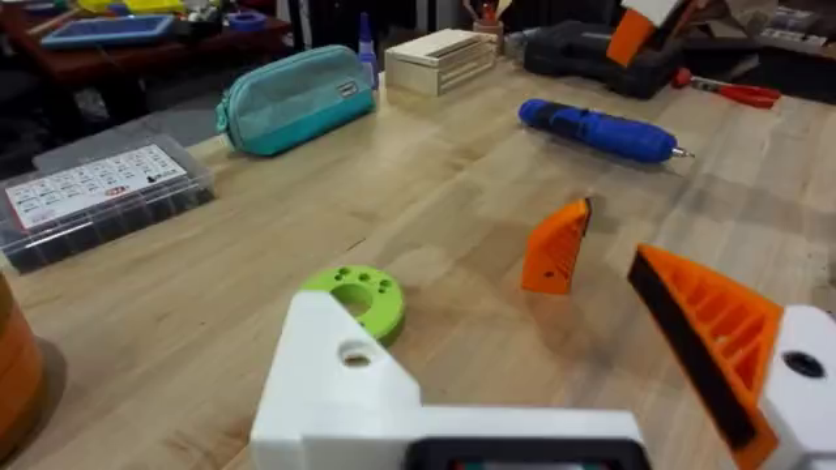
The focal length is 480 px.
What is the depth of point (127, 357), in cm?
35.9
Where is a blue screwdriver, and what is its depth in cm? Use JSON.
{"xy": [619, 136], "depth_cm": 59.0}
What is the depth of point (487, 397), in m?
0.33
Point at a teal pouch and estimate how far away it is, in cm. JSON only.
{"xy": [306, 93], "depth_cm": 64.0}
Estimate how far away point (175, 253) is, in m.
0.46
